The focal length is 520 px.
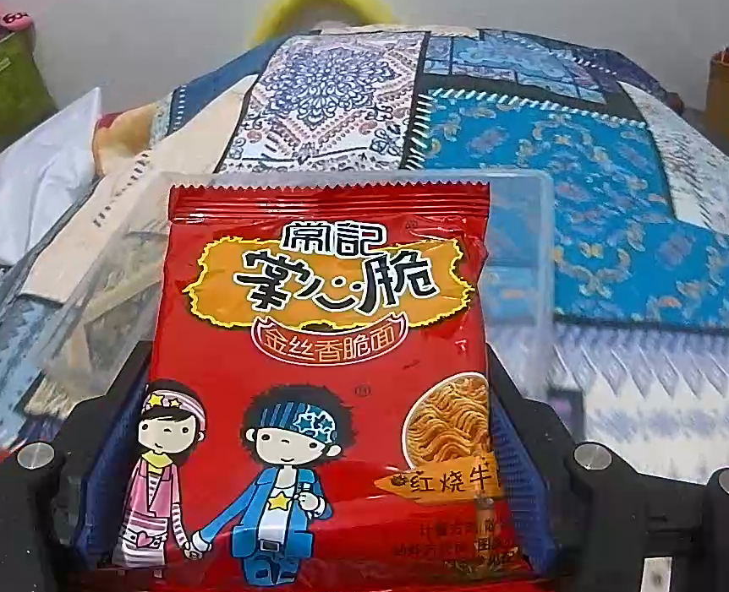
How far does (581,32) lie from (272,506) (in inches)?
54.66

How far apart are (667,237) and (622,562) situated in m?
0.318

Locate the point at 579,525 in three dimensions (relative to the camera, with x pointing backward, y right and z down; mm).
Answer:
(-70, 33, 36)

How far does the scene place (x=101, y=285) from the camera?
0.394 meters

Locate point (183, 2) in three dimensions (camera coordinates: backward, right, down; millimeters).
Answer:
(-1216, -493, -806)

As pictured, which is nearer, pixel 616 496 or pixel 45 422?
pixel 616 496

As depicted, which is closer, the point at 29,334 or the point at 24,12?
the point at 29,334

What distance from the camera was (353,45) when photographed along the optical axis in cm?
52.6

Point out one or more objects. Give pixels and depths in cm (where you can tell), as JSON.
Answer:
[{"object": "clear bin", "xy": [528, 248]}, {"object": "bed", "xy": [663, 206], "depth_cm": 36.9}, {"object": "noodle packet", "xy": [325, 383], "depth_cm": 10.0}]

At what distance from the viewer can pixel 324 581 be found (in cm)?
8.0

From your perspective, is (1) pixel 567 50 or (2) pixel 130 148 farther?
(2) pixel 130 148

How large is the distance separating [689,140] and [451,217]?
0.444 meters

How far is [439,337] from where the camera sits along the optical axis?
107mm

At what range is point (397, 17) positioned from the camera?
3.907ft

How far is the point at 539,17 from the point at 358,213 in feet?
4.218

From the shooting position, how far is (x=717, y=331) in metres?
0.271

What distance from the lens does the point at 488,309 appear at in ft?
0.987

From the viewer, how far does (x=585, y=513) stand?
0.071 metres
